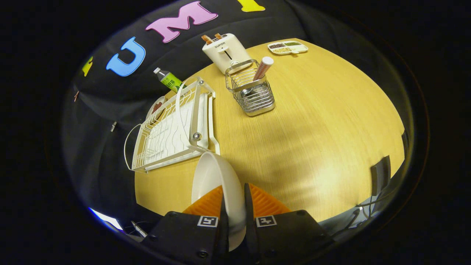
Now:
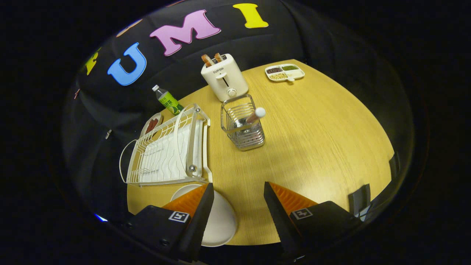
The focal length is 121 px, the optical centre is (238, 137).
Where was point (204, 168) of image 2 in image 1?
[210, 139]
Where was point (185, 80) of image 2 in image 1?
[186, 63]
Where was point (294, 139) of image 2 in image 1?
[305, 103]
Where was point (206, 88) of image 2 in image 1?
[210, 67]
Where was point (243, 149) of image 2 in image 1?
[251, 114]
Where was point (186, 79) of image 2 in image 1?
[187, 62]
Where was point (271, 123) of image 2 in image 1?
[279, 88]
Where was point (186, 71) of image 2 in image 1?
[187, 54]
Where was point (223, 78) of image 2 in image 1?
[225, 52]
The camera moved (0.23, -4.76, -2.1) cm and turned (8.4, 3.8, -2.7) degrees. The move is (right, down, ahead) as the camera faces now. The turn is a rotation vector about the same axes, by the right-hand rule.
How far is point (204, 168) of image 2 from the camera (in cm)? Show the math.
Match in image 1: (210, 139)
Lens distortion: too large to triangulate
Depth by eye ≈ 28.8 cm
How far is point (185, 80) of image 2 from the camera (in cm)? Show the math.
Match in image 1: (186, 63)
Lens distortion: too large to triangulate
Depth by eye ≈ 61.6 cm
